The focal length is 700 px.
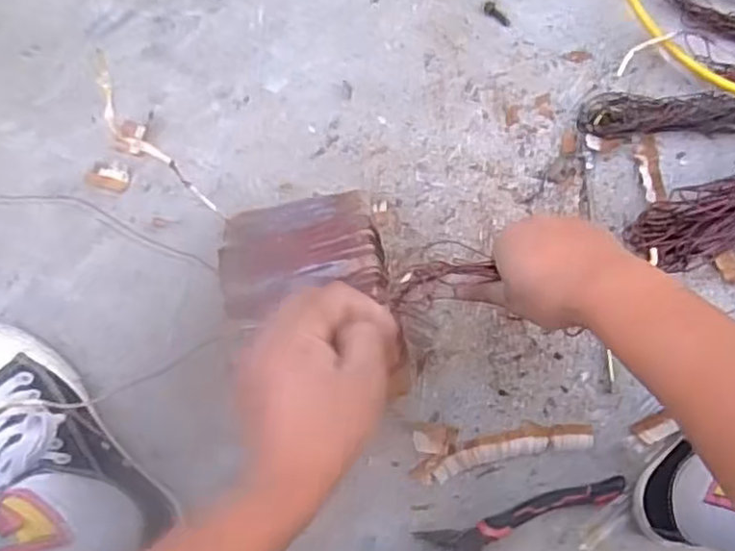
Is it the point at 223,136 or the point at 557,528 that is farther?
the point at 223,136

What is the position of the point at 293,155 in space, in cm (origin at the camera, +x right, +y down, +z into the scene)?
(-5.6, -10.4, 66.2)

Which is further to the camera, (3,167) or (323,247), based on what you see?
(3,167)

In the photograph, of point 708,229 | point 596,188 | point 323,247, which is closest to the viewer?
point 323,247

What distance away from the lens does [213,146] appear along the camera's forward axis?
66.8cm

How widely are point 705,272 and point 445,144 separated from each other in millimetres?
269

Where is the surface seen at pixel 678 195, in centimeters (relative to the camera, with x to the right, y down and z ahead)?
(26.8, -7.1, 56.5)

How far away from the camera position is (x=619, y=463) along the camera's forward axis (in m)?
0.58

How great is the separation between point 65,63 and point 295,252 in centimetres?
31.7

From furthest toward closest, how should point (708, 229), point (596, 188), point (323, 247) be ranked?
point (596, 188) → point (708, 229) → point (323, 247)

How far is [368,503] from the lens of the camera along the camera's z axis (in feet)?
2.02

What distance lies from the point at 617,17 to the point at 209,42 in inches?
14.34

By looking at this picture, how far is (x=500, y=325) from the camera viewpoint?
24.50 inches

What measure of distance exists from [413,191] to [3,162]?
335 millimetres

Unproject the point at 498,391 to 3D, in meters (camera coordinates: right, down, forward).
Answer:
(0.120, 0.105, 0.616)

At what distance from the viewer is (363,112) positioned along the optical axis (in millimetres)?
658

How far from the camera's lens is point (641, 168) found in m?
0.62

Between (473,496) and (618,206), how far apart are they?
297 millimetres

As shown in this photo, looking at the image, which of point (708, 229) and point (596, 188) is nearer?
point (708, 229)

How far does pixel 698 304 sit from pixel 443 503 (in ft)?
1.15

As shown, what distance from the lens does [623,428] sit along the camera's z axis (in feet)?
1.92

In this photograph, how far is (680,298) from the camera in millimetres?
346

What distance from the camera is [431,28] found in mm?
658
